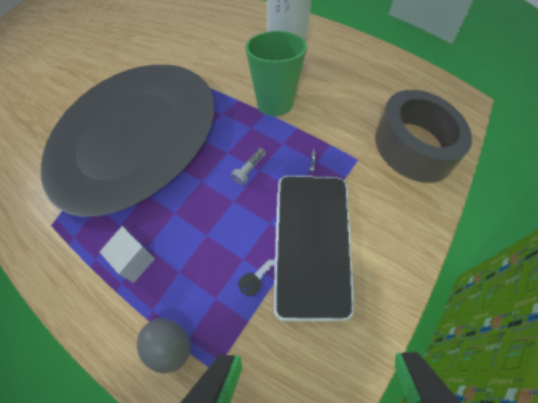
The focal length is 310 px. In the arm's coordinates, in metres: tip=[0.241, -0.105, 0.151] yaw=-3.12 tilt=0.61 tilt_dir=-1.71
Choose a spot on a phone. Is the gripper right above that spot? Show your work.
Phone: pixel (313, 250)
Going straight down, the gripper lands at: (297, 360)
Gap right in the picture ≈ 0.015 m
Gap up in the picture ≈ 0.102 m
Picture right, in the arm's axes = (cos(yaw), sin(yaw)) = (cos(-3.12), sin(-3.12)) = (-1.000, -0.022)
Picture up, in the arm's axes = (-sin(yaw), cos(yaw)) = (0.022, -1.000)
Move = gap right · picture right + gap up · picture up = 0.015 · (-1.000, -0.022) + 0.102 · (0.022, -1.000) = (-0.013, -0.102) m
Target = tip + move = (0.241, -0.105) + (-0.013, -0.102) = (0.228, -0.207) m
Distance to move = √((-0.013)² + (-0.102)²) = 0.103 m
Lined up (within 0.02 m)? 0.103 ≥ 0.02, so no
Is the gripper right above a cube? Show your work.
Cube: pixel (127, 256)
Going straight down, the gripper lands at: (297, 360)
Gap right in the picture ≈ -0.156 m
Gap up in the picture ≈ 0.083 m
Picture right, in the arm's axes = (cos(yaw), sin(yaw)) = (cos(-3.12), sin(-3.12)) = (-1.000, -0.022)
Picture up, in the arm's axes = (-sin(yaw), cos(yaw)) = (0.022, -1.000)
Move = gap right · picture right + gap up · picture up = -0.156 · (-1.000, -0.022) + 0.083 · (0.022, -1.000) = (0.158, -0.080) m
Target = tip + move = (0.241, -0.105) + (0.158, -0.080) = (0.399, -0.185) m
Distance to move = √(0.158² + (-0.080)²) = 0.177 m
Lined up (within 0.02 m)? 0.177 ≥ 0.02, so no
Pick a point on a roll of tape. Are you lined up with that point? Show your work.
Roll of tape: pixel (412, 150)
Going straight down, the gripper lands at: (297, 360)
Gap right in the picture ≈ 0.117 m
Gap up in the picture ≈ 0.202 m
Picture right, in the arm's axes = (cos(yaw), sin(yaw)) = (cos(-3.12), sin(-3.12)) = (-1.000, -0.022)
Picture up, in the arm's axes = (-sin(yaw), cos(yaw)) = (0.022, -1.000)
Move = gap right · picture right + gap up · picture up = 0.117 · (-1.000, -0.022) + 0.202 · (0.022, -1.000) = (-0.113, -0.205) m
Target = tip + move = (0.241, -0.105) + (-0.113, -0.205) = (0.128, -0.310) m
Distance to move = √((-0.113)² + (-0.205)²) = 0.234 m
Lined up (within 0.02 m)? 0.234 ≥ 0.02, so no
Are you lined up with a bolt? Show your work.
Bolt: pixel (241, 174)
Going straight down, the gripper lands at: (297, 360)
Gap right in the picture ≈ -0.057 m
Gap up in the picture ≈ 0.178 m
Picture right, in the arm's axes = (cos(yaw), sin(yaw)) = (cos(-3.12), sin(-3.12)) = (-1.000, -0.022)
Picture up, in the arm's axes = (-sin(yaw), cos(yaw)) = (0.022, -1.000)
Move = gap right · picture right + gap up · picture up = -0.057 · (-1.000, -0.022) + 0.178 · (0.022, -1.000) = (0.061, -0.177) m
Target = tip + move = (0.241, -0.105) + (0.061, -0.177) = (0.302, -0.282) m
Distance to move = √(0.061² + (-0.177)²) = 0.187 m
Lined up (within 0.02 m)? 0.187 ≥ 0.02, so no
